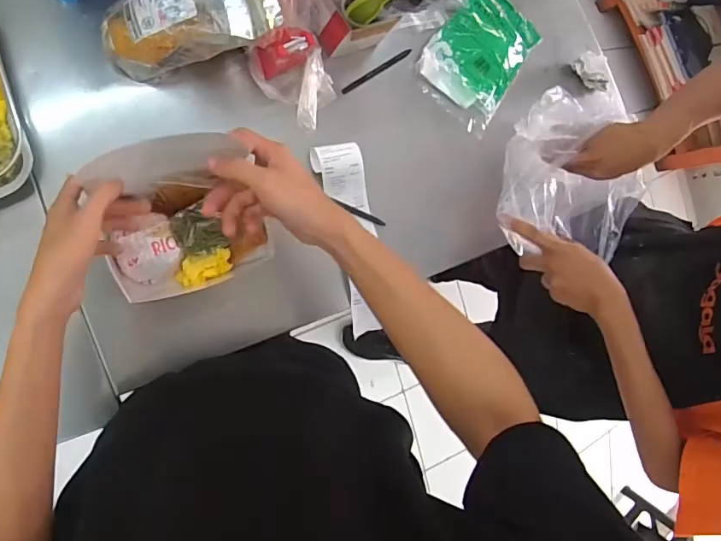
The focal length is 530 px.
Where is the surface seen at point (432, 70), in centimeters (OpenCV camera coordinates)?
(12.0, -28.8, 72.5)

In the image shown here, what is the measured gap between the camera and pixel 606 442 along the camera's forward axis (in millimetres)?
2139

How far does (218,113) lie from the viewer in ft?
2.11

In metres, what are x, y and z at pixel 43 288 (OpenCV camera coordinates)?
(-0.254, 0.010, 0.370)

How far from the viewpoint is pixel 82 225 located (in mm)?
396

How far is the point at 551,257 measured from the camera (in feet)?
2.12

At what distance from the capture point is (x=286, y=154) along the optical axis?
1.646 ft

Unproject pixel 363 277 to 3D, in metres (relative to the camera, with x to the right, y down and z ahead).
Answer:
(0.003, 0.006, 0.484)

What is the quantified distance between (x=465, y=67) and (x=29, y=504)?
2.550 feet

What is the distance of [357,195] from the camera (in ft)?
2.24

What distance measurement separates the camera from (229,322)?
737 mm

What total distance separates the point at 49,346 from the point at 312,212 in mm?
257

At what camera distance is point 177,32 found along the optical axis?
21.16 inches

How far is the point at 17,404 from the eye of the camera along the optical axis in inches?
13.48
